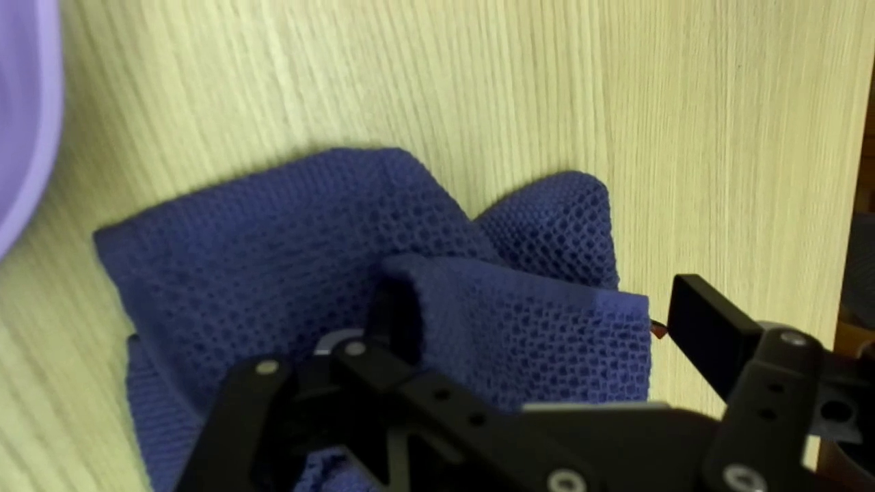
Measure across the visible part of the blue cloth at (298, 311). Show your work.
True span ≈ 17.1 cm
Opposite edges: (129, 344), (613, 250)
Span in pixels = √((613 − 129)² + (344 − 250)²) = 493 px
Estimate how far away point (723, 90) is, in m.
0.267
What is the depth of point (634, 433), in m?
0.091
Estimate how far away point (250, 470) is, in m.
0.082
